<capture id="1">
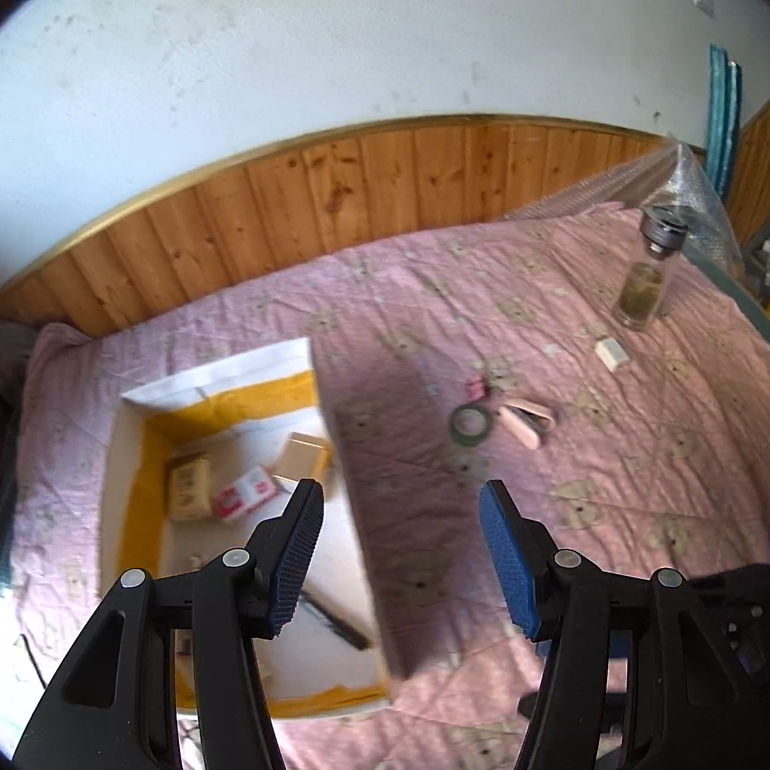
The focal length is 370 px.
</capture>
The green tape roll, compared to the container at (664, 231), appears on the left side in the image.
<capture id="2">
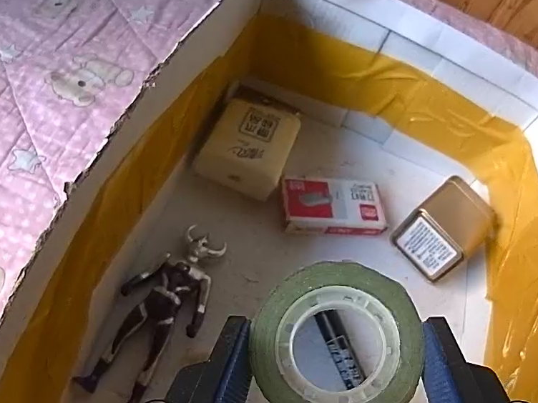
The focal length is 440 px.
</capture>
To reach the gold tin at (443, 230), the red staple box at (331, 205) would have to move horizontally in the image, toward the right.
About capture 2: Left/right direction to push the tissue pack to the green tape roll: right.
